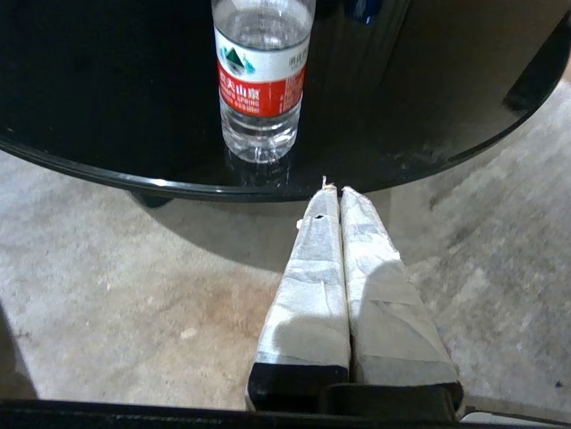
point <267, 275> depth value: 751 mm
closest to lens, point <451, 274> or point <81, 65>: point <81, 65>
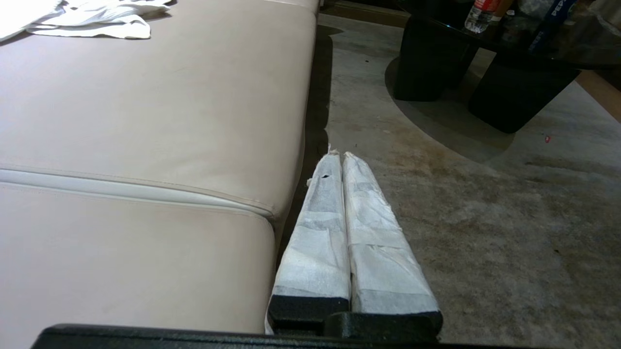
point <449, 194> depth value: 1078 mm
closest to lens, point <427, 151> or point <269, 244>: point <269, 244>
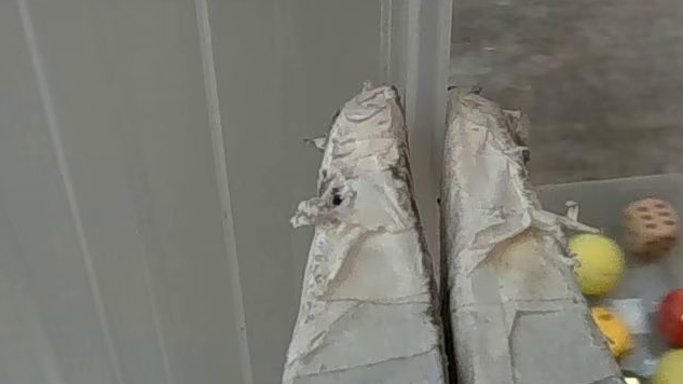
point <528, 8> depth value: 1038 mm
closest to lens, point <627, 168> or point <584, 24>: point <627, 168>
